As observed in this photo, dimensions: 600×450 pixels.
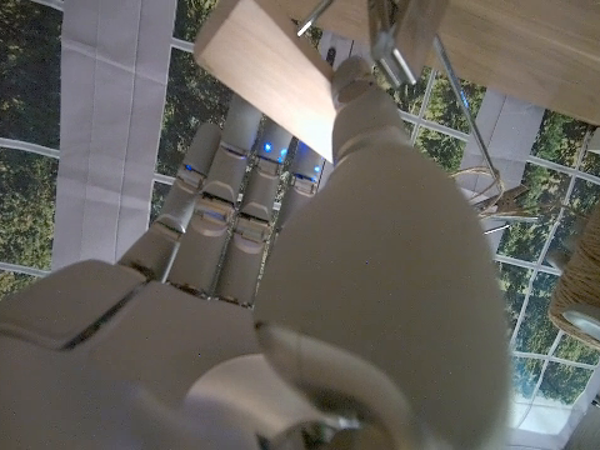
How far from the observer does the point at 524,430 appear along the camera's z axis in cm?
79.2

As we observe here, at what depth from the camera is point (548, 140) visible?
2.118ft

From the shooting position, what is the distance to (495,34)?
40.2 cm

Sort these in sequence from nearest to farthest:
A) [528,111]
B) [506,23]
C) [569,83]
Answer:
[506,23] < [569,83] < [528,111]

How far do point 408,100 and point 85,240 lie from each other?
628 millimetres

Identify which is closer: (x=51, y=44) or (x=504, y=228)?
(x=51, y=44)

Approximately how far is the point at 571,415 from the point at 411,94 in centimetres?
90.2

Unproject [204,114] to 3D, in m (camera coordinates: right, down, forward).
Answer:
(-0.163, -0.172, 0.457)

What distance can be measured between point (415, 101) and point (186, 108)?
16.15 inches

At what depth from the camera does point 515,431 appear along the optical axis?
2.579 ft

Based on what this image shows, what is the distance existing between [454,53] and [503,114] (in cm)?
21.2

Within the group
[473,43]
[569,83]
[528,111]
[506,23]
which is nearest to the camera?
[506,23]

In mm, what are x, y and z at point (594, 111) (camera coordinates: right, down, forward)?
(527, -188, 582)

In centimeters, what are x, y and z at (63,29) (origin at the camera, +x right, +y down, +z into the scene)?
(-35.4, -27.1, 38.3)

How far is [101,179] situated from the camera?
440 millimetres

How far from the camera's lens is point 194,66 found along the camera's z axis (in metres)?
0.441

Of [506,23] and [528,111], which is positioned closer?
[506,23]

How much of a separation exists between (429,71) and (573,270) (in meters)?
0.417

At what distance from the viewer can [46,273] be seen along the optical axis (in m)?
0.446

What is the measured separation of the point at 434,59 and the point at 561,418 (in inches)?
36.15

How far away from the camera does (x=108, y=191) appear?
0.446 metres

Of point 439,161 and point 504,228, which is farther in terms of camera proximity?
point 504,228

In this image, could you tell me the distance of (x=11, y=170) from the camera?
404 mm
